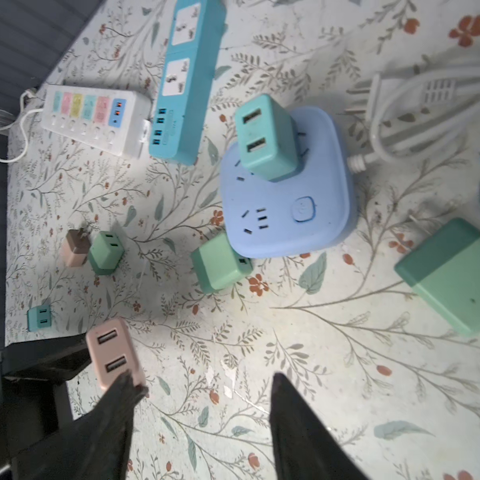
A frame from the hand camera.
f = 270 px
Operator: If the robot finishes with the block at [289, 208] and moves on to the pink plug, is its sideways motion in the image to the right or left?
Robot: Left.
Operator: Does the pink plug appear somewhere other than right of the photo's centre?
Robot: Yes.
